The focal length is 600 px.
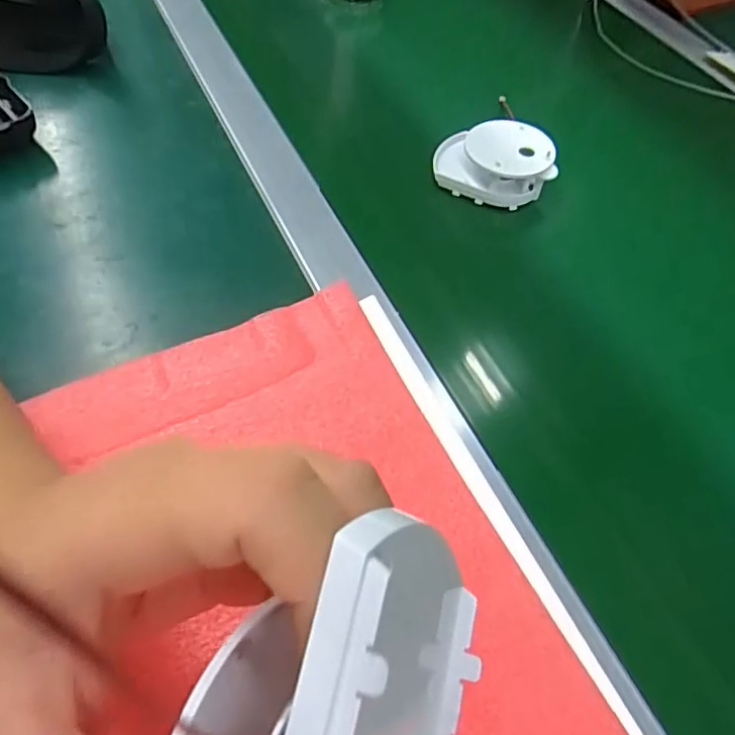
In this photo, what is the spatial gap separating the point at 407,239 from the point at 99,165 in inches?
27.73

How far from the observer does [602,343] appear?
927 mm

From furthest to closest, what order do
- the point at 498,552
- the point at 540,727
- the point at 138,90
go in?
the point at 138,90 > the point at 498,552 > the point at 540,727

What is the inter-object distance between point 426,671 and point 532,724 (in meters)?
0.125

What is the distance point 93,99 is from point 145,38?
0.096 m

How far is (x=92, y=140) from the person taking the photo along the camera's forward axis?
471 millimetres

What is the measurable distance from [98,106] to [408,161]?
61.4cm

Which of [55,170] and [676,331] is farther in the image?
[676,331]

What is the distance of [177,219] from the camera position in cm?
42.2

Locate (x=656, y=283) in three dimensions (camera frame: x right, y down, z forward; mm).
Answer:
(410, -119, 853)

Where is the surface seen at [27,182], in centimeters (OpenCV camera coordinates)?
(-25.4, -13.8, 44.9)

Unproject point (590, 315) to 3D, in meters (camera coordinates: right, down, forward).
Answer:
(0.344, -0.080, 0.929)

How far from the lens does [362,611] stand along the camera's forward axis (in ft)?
0.315

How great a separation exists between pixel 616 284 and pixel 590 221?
0.329ft

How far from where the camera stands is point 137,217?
421 mm

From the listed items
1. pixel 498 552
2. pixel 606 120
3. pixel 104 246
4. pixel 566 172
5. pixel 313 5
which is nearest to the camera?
pixel 498 552

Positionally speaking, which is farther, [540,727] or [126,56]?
[126,56]

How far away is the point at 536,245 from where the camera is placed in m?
0.960

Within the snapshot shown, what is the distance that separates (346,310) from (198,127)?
23.9 cm

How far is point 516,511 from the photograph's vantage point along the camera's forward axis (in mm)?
297

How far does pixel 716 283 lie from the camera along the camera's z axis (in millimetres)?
806

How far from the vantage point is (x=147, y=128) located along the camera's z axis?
478 millimetres

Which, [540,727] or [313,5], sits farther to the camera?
[313,5]
